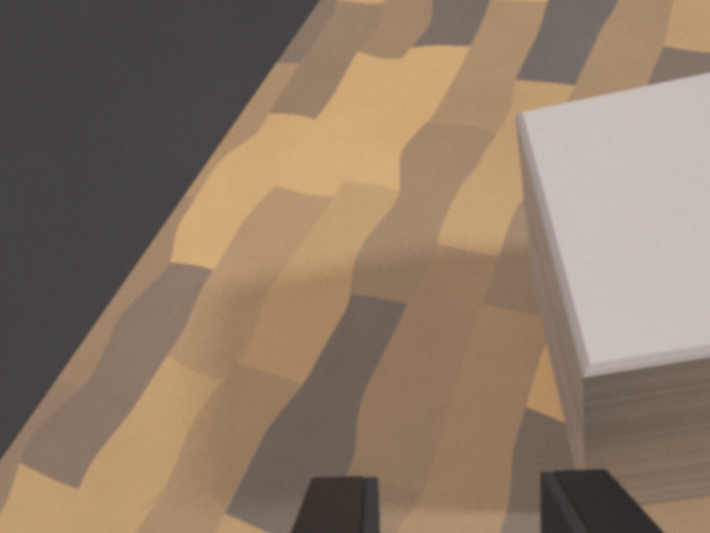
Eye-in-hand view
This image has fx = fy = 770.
Give an estimate of the distance between the block near 689,276 and the point at 185,326. No need to be exact. 13 centimetres
quick q: the point at 36,380 farther from cam than the block near 689,276? Reply YES or NO. YES
What's the depth of the point at 185,326 in this frame? No need to be exact. 20 centimetres
Roughly how far is the point at 36,380 from the point at 528,523 in the actual scene? No need to be exact. 13 centimetres
Compute the depth of the point at 110,222 in camera coordinates. No need to be exact. 23 centimetres
depth of the point at 340,111
No need to be exact. 24 centimetres
